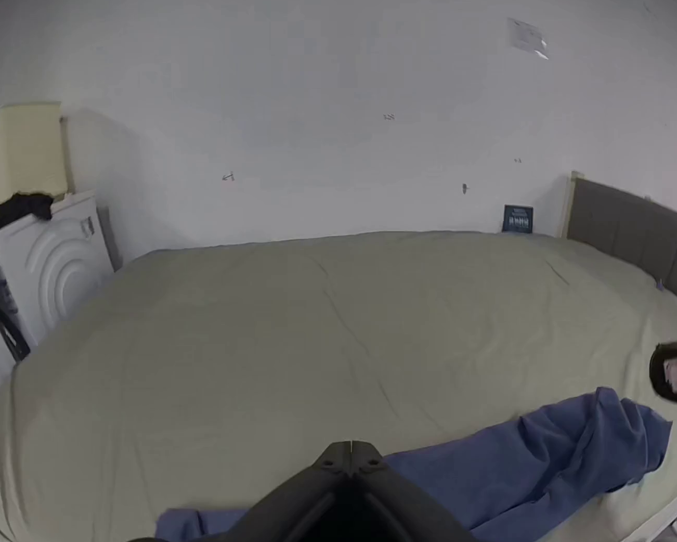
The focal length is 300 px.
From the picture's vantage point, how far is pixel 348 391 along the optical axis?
0.387m

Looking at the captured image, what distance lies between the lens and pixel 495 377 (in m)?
0.390

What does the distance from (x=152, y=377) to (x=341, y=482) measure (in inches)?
19.06

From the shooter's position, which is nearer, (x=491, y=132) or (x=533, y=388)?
(x=533, y=388)

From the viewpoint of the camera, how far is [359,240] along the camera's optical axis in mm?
1043

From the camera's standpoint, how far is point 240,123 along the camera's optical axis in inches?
41.03

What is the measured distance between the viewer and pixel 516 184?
3.904 ft

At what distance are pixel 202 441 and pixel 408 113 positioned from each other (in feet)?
4.017

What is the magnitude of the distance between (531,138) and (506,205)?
0.362 metres

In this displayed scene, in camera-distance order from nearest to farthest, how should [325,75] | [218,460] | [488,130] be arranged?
[218,460] < [325,75] < [488,130]

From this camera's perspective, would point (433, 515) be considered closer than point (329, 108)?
Yes

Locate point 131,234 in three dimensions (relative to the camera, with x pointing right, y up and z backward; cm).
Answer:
(-94.8, 20.4, -115.2)

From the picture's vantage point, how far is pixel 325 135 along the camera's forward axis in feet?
3.561

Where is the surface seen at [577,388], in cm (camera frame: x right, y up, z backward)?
(39.1, -17.4, -34.6)

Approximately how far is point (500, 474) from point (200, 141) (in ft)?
4.340

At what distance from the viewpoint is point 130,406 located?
355 mm

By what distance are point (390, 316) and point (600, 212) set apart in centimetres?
115.8

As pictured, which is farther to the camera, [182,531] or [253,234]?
[253,234]

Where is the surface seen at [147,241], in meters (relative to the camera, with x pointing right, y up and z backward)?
(-0.861, 0.165, -1.172)

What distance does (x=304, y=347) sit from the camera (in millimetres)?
484

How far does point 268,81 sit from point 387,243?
78.1cm

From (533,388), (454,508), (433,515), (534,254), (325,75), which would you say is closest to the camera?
(433,515)

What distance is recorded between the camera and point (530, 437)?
0.249 metres
